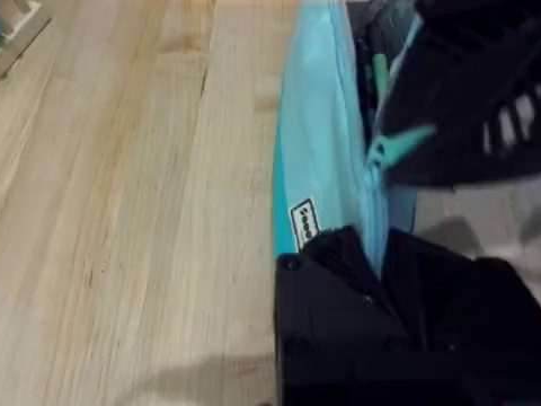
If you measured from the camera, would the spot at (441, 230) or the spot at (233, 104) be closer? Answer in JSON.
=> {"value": "spot at (441, 230)"}
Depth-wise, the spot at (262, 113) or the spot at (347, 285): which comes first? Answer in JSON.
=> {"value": "spot at (347, 285)"}
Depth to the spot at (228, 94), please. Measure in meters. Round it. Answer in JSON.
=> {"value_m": 0.33}
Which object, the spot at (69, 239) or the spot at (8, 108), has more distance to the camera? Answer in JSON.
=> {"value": "spot at (8, 108)"}
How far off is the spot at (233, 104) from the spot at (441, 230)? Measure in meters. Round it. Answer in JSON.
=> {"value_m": 0.18}
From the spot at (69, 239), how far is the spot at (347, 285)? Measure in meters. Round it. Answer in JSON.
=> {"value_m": 0.22}
